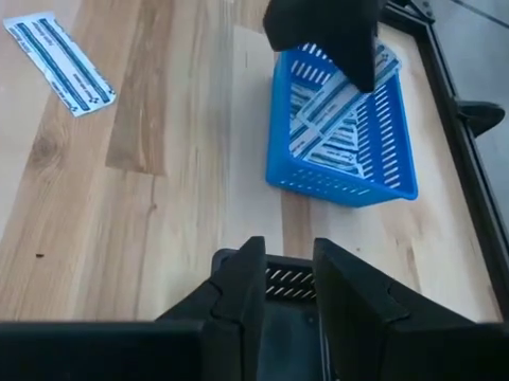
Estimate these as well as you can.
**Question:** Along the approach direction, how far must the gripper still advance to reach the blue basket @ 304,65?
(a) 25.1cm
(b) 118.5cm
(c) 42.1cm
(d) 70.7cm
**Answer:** a

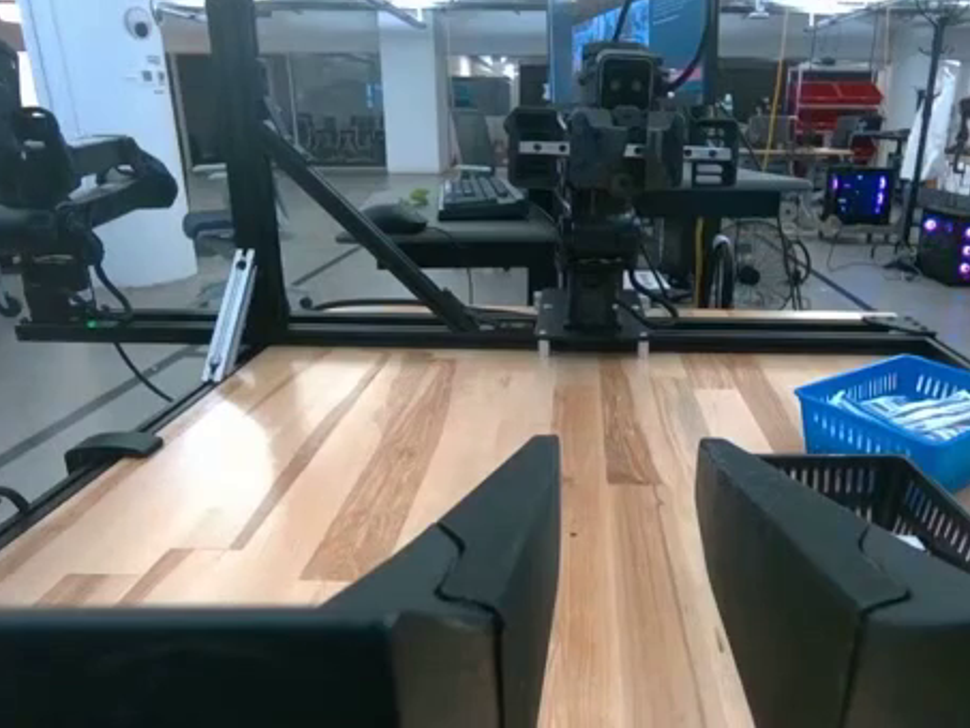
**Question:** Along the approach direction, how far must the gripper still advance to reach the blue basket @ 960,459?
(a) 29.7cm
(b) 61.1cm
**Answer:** a

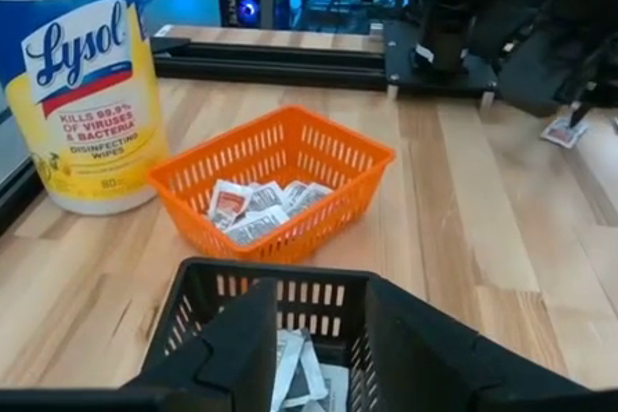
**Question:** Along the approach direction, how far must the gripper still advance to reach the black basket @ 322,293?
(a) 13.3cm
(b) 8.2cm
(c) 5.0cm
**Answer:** a

